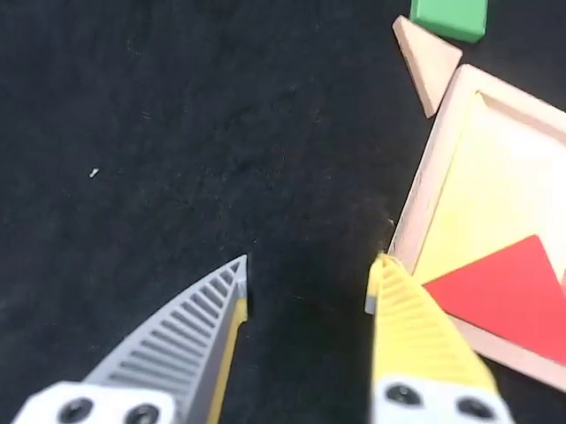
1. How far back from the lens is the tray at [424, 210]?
Estimated at 176mm.
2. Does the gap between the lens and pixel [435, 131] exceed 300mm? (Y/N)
N
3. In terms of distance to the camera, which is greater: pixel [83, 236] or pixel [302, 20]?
Pixel [302, 20] is more distant.
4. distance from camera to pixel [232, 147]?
Close to 171mm.
